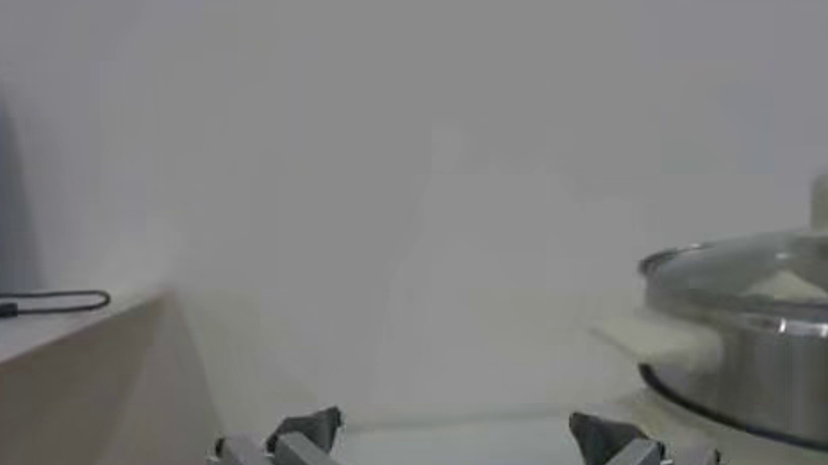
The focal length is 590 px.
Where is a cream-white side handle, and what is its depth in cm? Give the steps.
Location: (659, 339)
Edge pixels: (600, 323), (721, 359)
Size in pixels = √((721 - 600)² + (359 - 323)²) = 126 px
Actual size ≈ 7.7 cm
Distance = focal length · actual size / size in pixels = 590 · 7.7 / 126 = 36.1 cm
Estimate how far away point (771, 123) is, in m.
0.661
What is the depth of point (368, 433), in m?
0.699
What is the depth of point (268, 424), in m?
0.716
